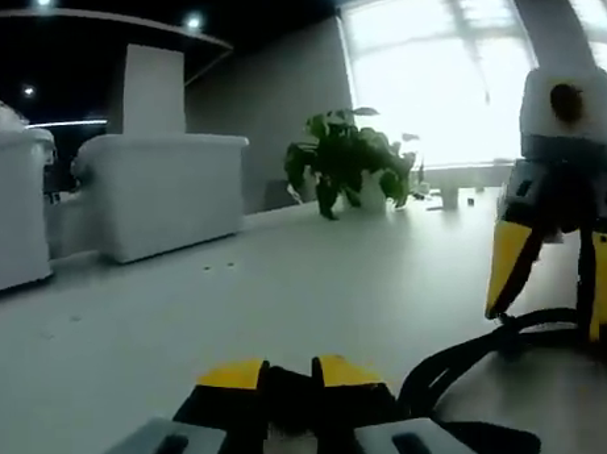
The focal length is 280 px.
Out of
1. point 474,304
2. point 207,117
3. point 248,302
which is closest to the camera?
point 474,304

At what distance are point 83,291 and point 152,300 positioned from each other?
0.495 ft

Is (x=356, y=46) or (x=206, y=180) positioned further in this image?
(x=356, y=46)

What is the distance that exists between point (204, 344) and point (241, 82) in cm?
356.5

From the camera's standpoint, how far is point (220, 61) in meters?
3.23

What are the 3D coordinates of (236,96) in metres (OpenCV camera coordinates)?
(-0.843, -1.660, 3.189)

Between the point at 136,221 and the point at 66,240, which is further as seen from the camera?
the point at 66,240

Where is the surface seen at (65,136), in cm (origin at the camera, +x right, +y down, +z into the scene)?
(-420.6, -161.1, 336.2)

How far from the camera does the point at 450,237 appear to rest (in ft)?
1.35

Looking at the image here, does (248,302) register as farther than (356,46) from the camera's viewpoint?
No

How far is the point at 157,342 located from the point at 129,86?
114.01 inches

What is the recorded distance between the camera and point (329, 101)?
2469mm

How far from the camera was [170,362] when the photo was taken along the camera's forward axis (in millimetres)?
156

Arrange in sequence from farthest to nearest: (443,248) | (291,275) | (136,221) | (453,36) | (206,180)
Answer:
(453,36) > (206,180) > (136,221) > (443,248) > (291,275)

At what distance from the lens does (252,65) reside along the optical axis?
9.734 feet

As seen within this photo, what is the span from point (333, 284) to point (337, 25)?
2.88 m

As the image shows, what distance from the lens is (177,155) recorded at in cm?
50.3

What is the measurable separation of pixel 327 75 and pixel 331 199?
2140 millimetres

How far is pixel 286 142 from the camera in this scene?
9.371 feet

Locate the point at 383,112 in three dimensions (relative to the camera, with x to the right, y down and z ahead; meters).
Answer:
(0.711, -0.999, 2.220)

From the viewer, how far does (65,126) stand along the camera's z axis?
3259 millimetres

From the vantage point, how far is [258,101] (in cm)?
299.3

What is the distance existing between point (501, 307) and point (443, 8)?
8.980 feet
